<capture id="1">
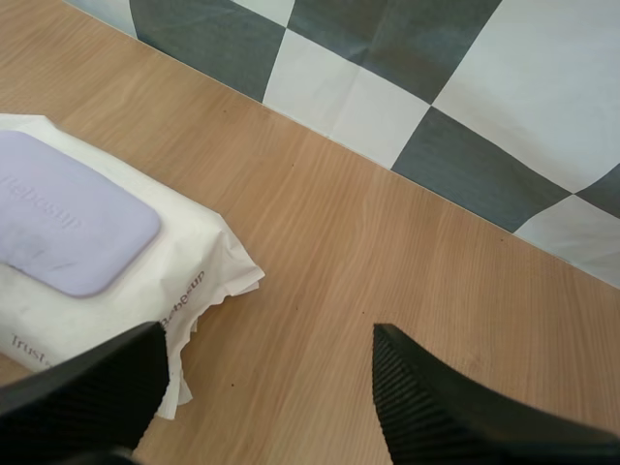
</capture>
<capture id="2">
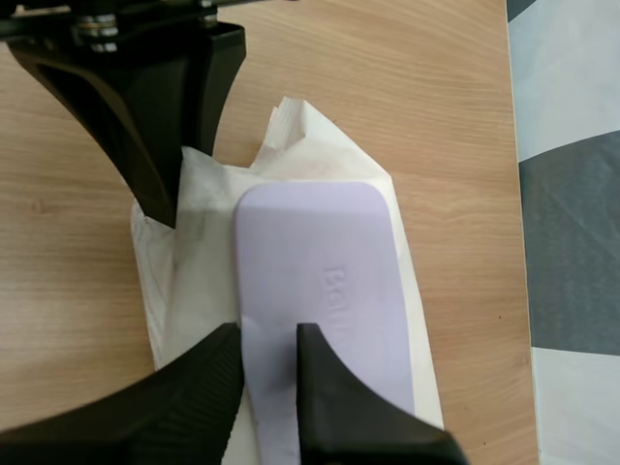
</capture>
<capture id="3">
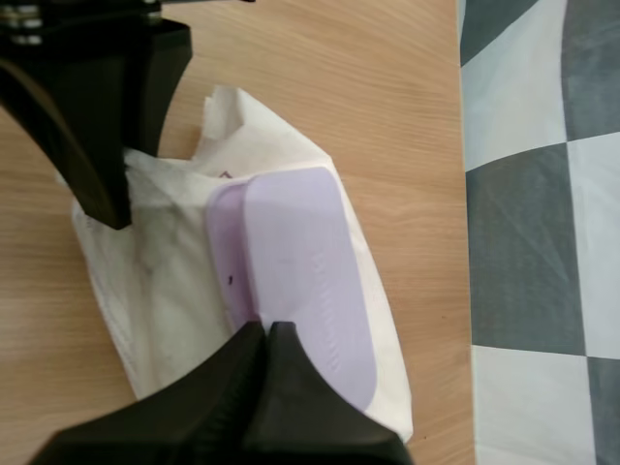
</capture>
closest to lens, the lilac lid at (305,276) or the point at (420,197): the lilac lid at (305,276)
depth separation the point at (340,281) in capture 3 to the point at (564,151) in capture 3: 14.8 cm
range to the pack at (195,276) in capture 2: 12.8 cm
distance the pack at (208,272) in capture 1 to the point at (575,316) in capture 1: 37.2 cm
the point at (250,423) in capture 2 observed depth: 11.7 cm
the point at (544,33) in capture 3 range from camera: 29.5 cm
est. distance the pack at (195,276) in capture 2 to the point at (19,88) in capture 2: 12.5 cm
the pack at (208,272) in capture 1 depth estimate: 23.7 cm
